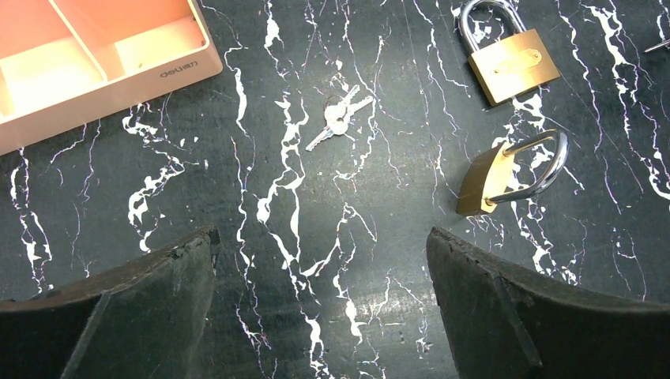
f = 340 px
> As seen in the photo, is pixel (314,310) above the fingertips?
No.
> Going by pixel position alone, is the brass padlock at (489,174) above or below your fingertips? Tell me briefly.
The brass padlock at (489,174) appears above the fingertips in the image.
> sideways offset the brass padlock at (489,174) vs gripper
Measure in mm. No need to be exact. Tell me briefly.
About 123 mm to the right.
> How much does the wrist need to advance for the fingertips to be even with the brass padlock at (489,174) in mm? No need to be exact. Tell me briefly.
93 mm from the fingertips.
